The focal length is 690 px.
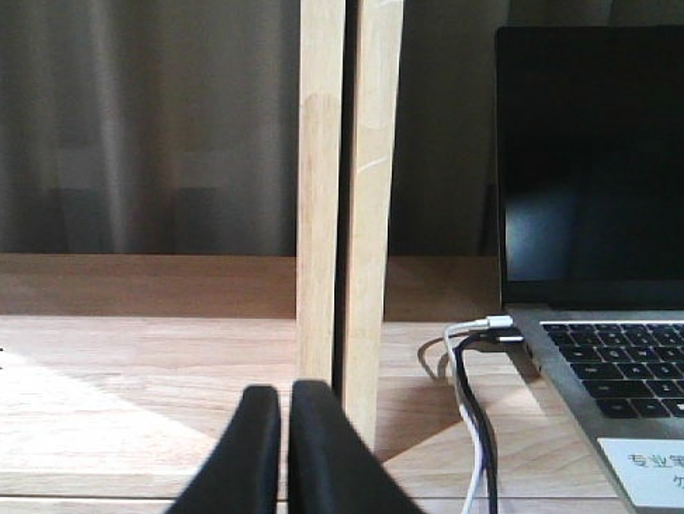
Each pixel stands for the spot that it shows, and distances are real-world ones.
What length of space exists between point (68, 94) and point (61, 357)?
0.302 meters

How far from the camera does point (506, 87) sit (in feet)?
1.857

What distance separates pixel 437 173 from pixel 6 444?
479mm

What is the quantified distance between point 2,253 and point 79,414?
297 mm

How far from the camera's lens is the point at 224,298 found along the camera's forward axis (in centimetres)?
57.3

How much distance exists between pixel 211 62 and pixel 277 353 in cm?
32.1

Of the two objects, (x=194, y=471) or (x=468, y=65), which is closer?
(x=194, y=471)

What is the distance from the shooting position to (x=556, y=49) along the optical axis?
1.868 feet

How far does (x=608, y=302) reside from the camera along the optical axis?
560mm

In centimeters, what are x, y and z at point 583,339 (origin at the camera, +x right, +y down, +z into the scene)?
(16.9, 5.8, 50.9)

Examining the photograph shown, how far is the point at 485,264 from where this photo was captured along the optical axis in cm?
66.1

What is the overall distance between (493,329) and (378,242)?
21.4 cm

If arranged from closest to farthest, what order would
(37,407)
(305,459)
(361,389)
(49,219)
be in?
(305,459)
(361,389)
(37,407)
(49,219)

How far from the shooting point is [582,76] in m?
0.568

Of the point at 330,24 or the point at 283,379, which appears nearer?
the point at 330,24

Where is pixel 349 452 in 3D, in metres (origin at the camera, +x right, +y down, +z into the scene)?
(0.001, 0.026, 0.092)

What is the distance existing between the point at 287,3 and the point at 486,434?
432 millimetres

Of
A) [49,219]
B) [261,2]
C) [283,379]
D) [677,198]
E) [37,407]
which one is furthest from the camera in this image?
[49,219]

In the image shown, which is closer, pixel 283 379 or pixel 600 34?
pixel 283 379

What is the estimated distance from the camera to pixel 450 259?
2.212ft

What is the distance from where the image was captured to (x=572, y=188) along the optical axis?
0.563 m

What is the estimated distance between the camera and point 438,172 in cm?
71.8

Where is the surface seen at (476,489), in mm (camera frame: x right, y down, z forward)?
(74, 129, 394)
